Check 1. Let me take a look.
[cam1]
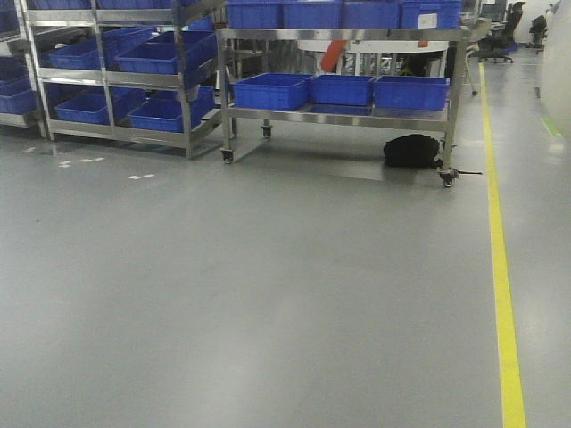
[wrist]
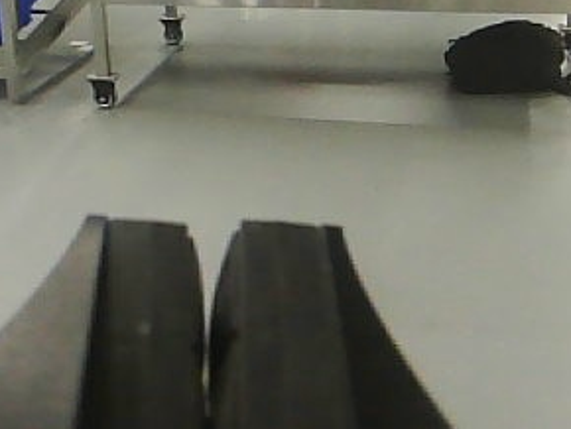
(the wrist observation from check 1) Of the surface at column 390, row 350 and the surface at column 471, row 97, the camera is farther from the surface at column 471, row 97.
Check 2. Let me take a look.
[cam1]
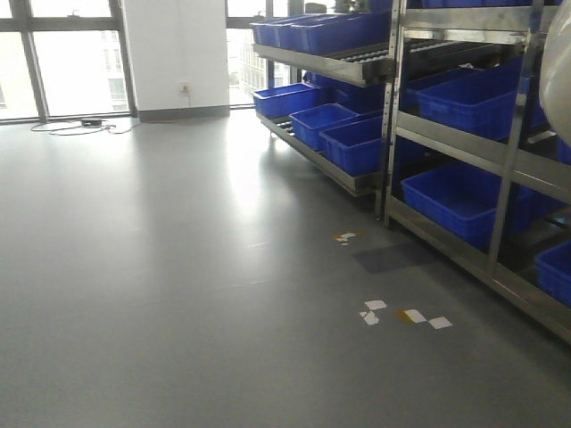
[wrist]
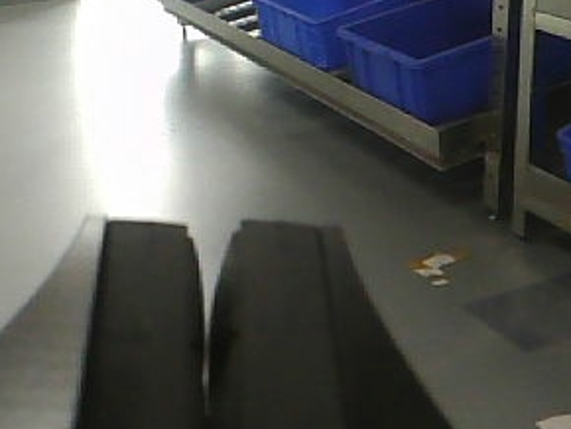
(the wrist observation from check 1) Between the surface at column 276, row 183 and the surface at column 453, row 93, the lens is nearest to the surface at column 276, row 183.
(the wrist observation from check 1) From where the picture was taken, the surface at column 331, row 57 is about 11 feet away.
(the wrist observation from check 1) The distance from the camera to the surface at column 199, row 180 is 8 feet.
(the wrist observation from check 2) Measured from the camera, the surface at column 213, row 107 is 9 feet away.
